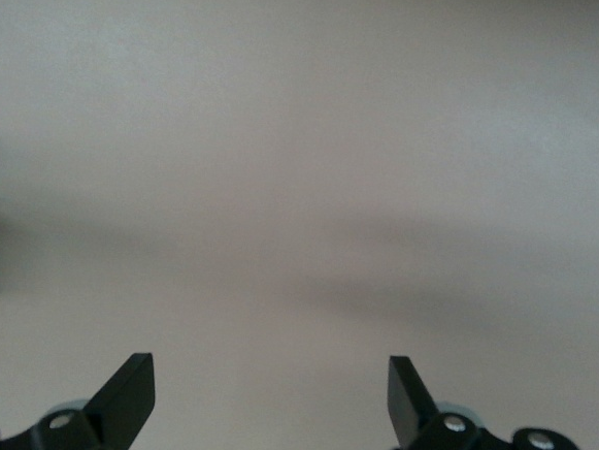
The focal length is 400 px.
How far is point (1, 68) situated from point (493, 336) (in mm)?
648

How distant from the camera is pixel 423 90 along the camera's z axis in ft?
1.424

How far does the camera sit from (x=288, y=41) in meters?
0.421

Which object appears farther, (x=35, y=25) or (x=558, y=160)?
(x=558, y=160)

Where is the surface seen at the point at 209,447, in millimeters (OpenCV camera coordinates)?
(-120, 297, 533)

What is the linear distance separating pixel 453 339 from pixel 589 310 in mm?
174

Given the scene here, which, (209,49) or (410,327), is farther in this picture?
(410,327)

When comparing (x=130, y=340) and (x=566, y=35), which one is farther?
(x=130, y=340)

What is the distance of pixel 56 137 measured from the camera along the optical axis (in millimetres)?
441

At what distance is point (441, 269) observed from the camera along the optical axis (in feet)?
1.576

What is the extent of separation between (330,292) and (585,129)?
0.346 metres

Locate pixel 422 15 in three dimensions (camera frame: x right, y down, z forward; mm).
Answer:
(130, -222, 417)

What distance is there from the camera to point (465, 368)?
51.0cm

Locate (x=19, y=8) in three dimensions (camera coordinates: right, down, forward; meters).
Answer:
(-0.292, -0.225, 0.412)

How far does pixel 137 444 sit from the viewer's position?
0.531 meters

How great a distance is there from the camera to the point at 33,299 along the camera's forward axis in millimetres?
484

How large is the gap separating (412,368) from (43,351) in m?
0.523

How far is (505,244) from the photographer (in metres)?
0.474

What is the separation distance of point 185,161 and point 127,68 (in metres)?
0.115

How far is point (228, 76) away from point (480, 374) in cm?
47.7

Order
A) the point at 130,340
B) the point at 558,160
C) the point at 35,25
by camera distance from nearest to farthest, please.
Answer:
1. the point at 35,25
2. the point at 558,160
3. the point at 130,340

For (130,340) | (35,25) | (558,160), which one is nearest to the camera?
(35,25)

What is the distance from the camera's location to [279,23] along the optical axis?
41.7 cm
